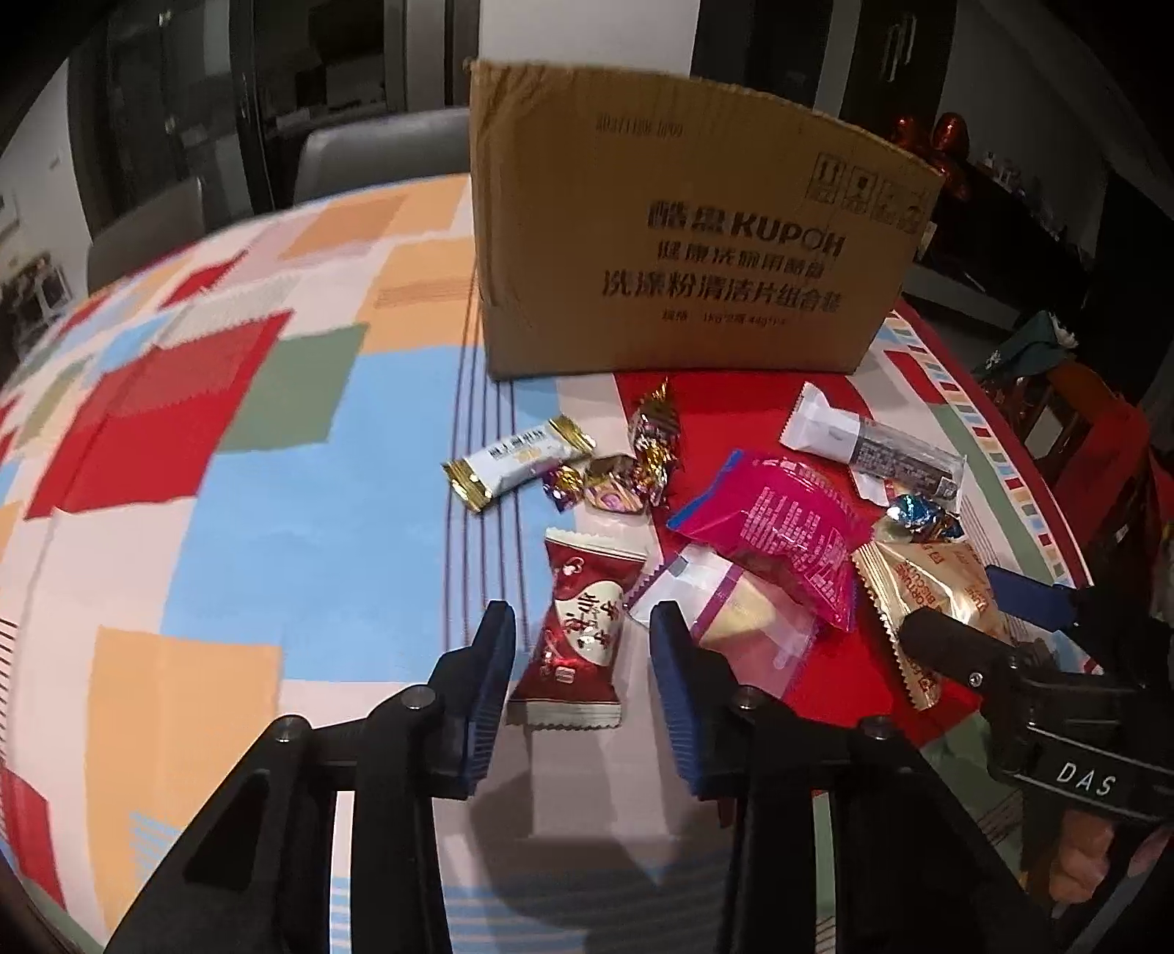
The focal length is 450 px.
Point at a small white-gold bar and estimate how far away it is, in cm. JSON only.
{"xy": [518, 459], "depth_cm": 17.4}
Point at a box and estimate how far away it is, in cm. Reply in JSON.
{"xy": [683, 243], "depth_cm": 16.4}
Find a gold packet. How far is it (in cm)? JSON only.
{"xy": [932, 588], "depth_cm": 12.3}
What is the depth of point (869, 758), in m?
0.059
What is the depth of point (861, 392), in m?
0.241
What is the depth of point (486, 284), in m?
0.169
